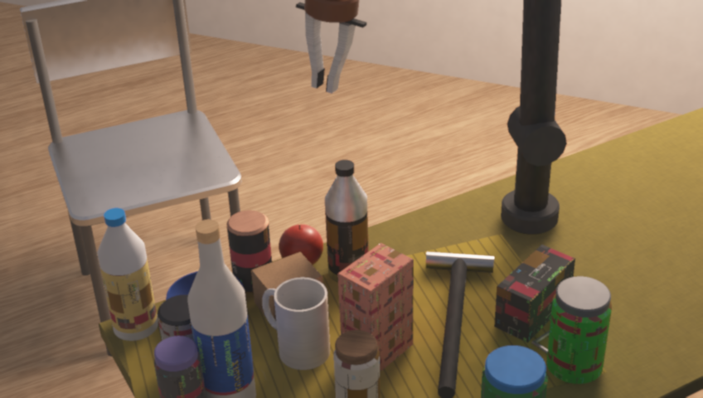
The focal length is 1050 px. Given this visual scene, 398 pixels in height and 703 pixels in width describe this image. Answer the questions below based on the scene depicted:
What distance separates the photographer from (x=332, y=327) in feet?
5.30

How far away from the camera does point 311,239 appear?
5.593 ft

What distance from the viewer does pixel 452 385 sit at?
147.3 cm

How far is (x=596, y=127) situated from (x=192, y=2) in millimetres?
1756

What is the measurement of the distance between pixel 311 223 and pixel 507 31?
1149 millimetres

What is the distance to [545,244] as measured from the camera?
1776 mm

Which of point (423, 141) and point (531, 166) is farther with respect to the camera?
point (423, 141)

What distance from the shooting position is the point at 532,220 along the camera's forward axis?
1.78 metres

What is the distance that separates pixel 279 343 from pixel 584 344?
0.44m

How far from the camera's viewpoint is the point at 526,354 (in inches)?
54.78

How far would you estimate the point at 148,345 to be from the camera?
1595 mm

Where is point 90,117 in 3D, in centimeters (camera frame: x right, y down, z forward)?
(-96.9, -30.3, 389.6)

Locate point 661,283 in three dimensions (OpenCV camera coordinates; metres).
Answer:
(0.497, 0.135, 1.682)

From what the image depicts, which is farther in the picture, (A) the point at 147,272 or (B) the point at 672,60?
(B) the point at 672,60

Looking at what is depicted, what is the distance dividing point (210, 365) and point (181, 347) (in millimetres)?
49

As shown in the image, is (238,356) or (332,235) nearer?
(238,356)

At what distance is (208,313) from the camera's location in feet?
4.48
